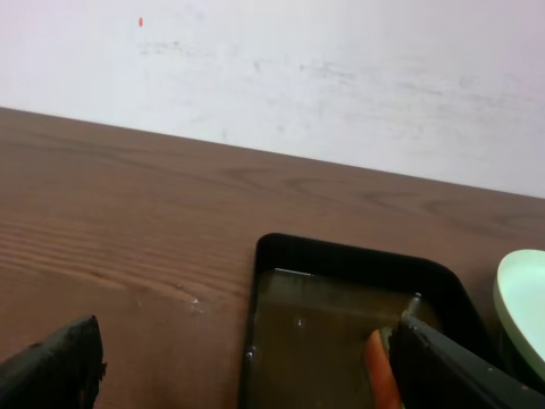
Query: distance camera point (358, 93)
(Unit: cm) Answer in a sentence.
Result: The range from the camera to point (358, 93) is 55.8 cm.
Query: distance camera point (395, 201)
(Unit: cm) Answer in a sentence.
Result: Point (395, 201) sits 53.6 cm from the camera.
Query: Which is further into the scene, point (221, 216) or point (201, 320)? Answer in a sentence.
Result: Given point (221, 216) and point (201, 320), the farther one from the lens is point (221, 216).
